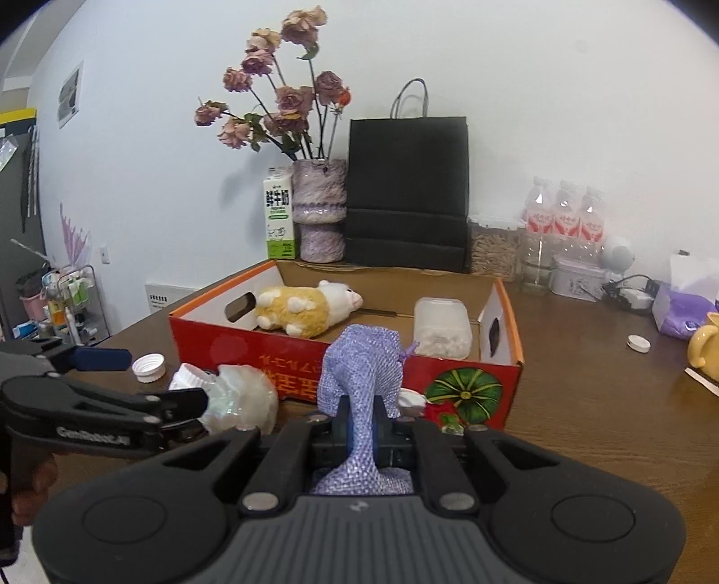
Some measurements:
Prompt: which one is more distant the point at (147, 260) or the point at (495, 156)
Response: point at (147, 260)

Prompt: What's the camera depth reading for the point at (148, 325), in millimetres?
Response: 461

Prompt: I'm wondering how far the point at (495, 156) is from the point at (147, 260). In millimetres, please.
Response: 1303

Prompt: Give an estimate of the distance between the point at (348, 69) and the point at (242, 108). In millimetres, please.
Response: 339

